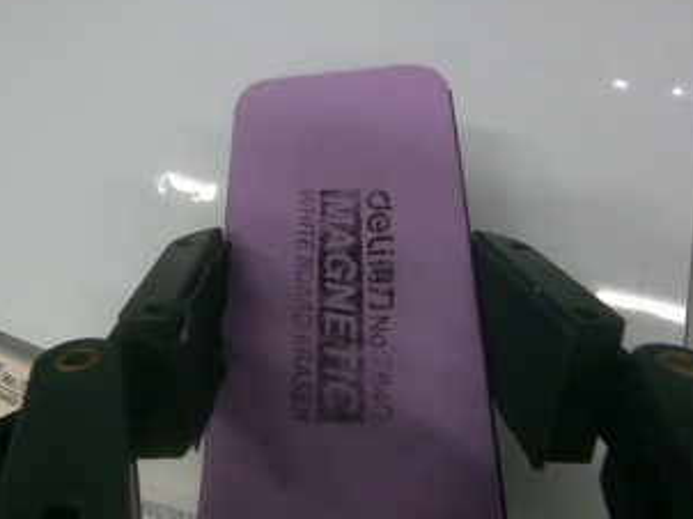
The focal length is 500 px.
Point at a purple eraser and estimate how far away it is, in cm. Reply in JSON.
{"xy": [352, 435], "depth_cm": 7.8}
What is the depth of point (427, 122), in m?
0.095
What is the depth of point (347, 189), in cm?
9.3
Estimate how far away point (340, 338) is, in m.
0.084
